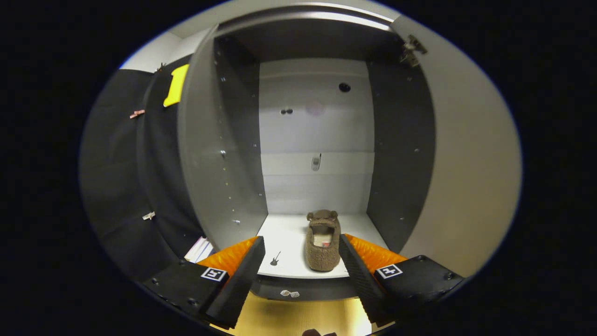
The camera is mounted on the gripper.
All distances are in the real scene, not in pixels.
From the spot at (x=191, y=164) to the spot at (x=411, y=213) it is 37 cm.
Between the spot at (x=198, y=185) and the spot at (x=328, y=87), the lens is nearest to the spot at (x=198, y=185).
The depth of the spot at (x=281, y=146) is 44 cm.
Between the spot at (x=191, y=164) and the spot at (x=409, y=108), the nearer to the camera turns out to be the spot at (x=191, y=164).
